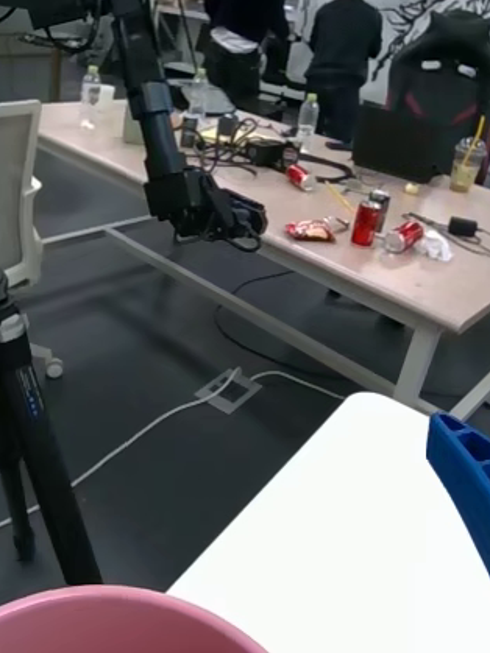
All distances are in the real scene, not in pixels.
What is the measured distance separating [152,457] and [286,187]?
0.880 metres

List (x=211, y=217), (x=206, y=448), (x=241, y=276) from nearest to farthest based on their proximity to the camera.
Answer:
(x=211, y=217)
(x=206, y=448)
(x=241, y=276)

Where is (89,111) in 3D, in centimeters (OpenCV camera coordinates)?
(-56.5, -78.5, 213.0)

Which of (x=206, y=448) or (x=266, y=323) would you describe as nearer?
(x=206, y=448)

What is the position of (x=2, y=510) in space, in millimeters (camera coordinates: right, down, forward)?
(-621, 468, 1572)

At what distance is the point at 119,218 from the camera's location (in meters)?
3.315

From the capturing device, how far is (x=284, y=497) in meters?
0.606

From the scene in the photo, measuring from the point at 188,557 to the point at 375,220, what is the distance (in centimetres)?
92.4

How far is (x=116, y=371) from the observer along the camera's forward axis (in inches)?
84.52

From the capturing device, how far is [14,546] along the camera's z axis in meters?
1.490

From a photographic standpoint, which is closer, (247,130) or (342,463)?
(342,463)

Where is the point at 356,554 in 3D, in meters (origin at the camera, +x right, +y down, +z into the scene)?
(0.097, 0.199, 0.570)

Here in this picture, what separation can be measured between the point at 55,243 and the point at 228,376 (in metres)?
1.142

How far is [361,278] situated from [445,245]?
0.990ft

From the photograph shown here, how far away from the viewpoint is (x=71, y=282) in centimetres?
267.1

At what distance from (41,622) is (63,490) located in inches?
17.61

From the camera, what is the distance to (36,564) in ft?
4.775

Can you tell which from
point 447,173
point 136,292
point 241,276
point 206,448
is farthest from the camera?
point 241,276

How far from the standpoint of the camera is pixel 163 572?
1.487 metres

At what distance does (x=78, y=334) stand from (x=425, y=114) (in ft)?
5.919

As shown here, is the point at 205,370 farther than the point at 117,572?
Yes

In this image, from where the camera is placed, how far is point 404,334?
268.4cm

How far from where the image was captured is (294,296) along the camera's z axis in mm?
2839
